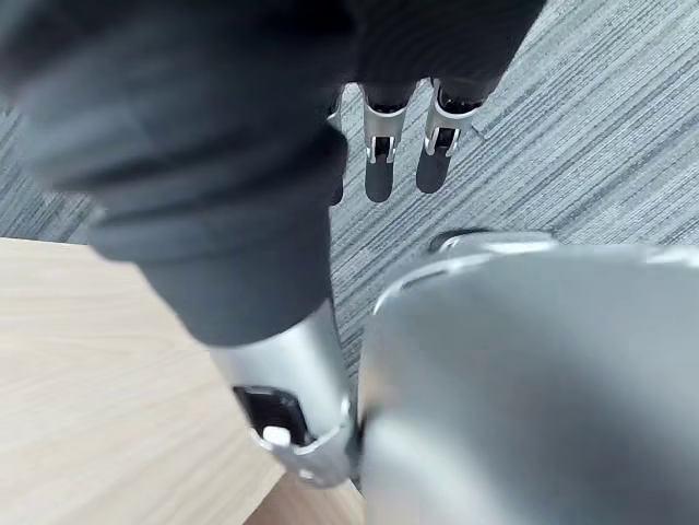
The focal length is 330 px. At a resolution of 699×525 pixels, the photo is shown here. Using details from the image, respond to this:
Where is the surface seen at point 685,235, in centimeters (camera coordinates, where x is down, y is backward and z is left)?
(-6.1, -50.3, -53.8)

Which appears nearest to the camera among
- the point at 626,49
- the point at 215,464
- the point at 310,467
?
the point at 310,467

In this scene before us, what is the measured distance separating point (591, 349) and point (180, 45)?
101 mm

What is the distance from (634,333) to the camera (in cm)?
8.6

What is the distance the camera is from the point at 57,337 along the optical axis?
1.275ft

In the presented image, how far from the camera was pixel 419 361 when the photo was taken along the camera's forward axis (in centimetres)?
10.8

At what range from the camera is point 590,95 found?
535 mm

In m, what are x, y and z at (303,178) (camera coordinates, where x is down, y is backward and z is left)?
(-0.013, -0.045, 0.005)

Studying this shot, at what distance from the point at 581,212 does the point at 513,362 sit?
0.594 m

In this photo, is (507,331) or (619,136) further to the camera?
(619,136)

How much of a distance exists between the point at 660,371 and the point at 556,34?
70.1cm

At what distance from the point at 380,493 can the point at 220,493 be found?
0.421 meters

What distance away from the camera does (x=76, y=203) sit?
842 mm

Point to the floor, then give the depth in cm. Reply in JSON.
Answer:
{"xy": [568, 131], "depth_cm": 54.4}

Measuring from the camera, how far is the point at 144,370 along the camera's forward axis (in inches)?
17.78

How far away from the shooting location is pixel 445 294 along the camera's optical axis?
0.109 meters

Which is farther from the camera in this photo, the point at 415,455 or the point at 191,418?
the point at 191,418

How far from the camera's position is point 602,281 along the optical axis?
0.110 metres
